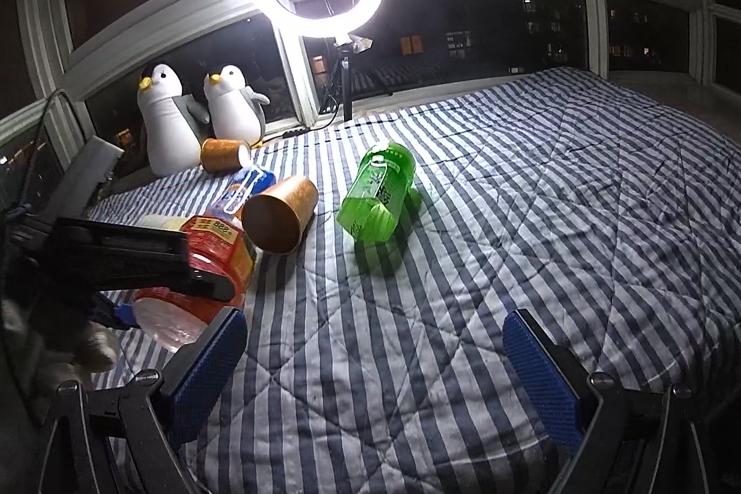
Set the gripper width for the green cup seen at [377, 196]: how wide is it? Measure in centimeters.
5.7 cm
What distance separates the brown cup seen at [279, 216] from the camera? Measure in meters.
0.332 m
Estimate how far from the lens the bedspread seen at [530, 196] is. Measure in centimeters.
34.9 cm
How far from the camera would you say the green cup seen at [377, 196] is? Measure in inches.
12.2 in
